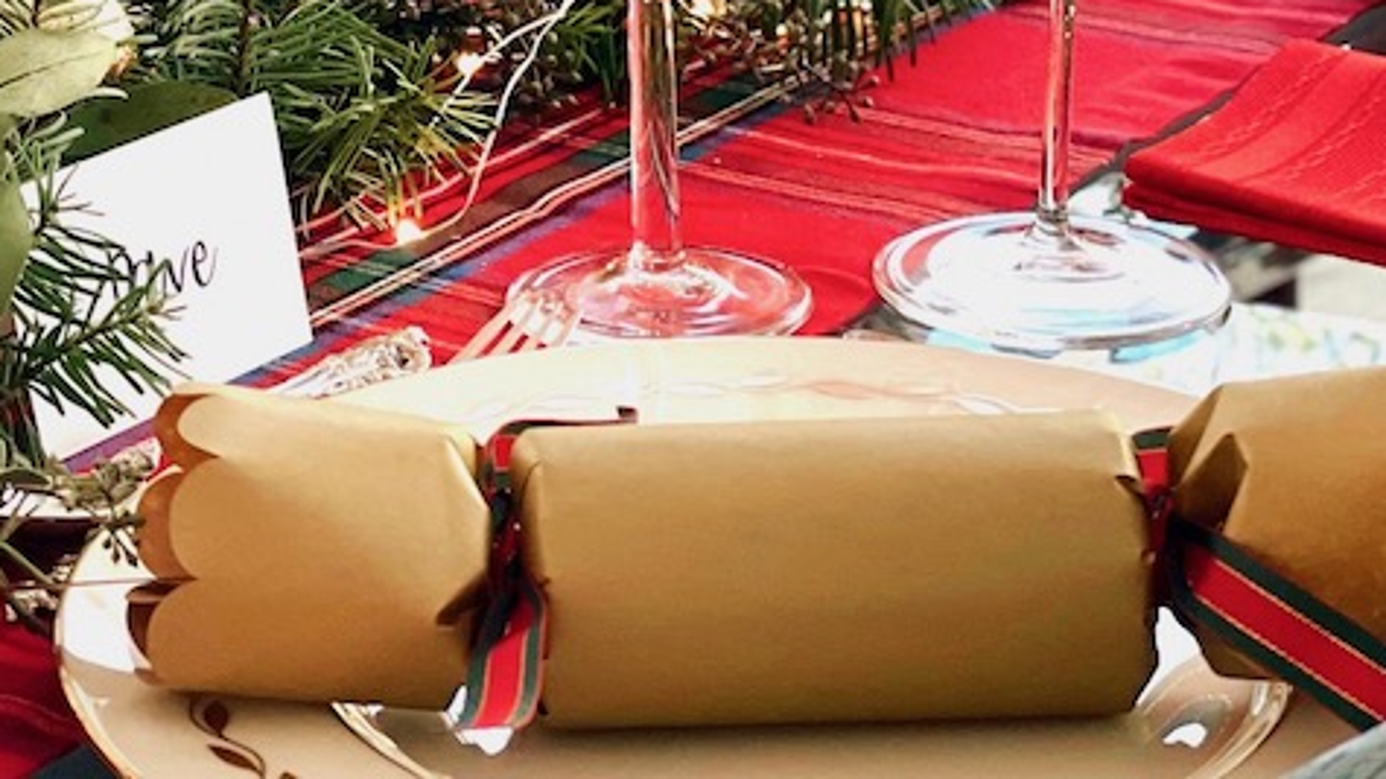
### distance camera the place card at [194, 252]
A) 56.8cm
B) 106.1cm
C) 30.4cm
B)

